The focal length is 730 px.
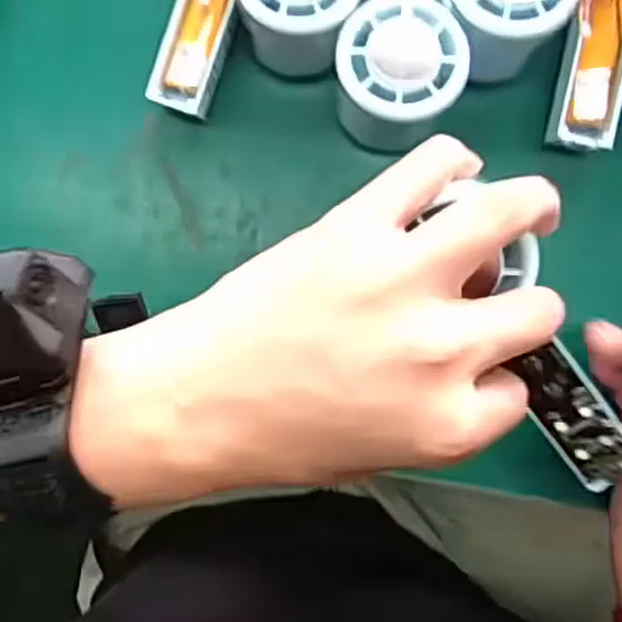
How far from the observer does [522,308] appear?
223mm

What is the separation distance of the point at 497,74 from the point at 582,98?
0.049m

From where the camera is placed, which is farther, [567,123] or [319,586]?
[319,586]

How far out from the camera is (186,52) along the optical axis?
0.337 meters

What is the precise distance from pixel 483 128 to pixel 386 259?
203 millimetres

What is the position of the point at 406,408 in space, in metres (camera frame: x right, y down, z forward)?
(0.026, 0.026, 0.204)

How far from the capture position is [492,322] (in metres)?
0.215

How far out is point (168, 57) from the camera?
339 millimetres

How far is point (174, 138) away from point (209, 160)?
0.84 inches

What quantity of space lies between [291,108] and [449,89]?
0.091 m

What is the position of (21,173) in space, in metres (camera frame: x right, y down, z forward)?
(-0.158, -0.075, 0.387)

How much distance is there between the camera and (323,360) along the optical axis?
0.210 m

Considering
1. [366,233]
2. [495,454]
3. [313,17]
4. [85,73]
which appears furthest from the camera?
[495,454]

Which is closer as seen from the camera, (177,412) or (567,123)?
(177,412)

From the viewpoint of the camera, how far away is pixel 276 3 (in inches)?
12.14

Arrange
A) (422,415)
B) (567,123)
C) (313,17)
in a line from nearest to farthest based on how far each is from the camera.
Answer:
1. (422,415)
2. (313,17)
3. (567,123)

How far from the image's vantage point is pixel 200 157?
36.8 centimetres

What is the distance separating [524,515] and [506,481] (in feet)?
0.094

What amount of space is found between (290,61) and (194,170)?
7.4 cm

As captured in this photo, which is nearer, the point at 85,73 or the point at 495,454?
the point at 85,73

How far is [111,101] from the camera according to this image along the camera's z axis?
39.1 cm

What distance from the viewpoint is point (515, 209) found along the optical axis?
22.1 centimetres

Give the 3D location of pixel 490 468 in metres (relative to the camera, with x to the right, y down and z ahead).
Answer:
(0.109, 0.094, 0.460)
